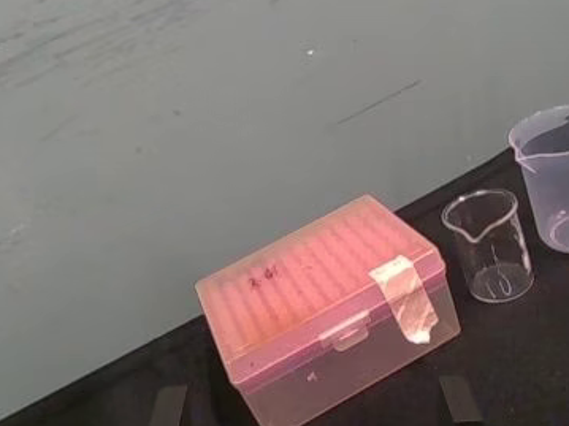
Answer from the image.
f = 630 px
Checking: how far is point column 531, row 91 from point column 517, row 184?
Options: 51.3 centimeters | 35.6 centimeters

35.6 centimeters

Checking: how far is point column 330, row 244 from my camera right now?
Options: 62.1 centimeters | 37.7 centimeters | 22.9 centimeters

37.7 centimeters

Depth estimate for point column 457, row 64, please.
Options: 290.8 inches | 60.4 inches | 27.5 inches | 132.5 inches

27.5 inches

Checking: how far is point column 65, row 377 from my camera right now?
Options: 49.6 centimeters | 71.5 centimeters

71.5 centimeters

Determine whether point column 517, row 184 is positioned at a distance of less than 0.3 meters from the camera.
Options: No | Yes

No

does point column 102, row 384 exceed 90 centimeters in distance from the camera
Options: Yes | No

No

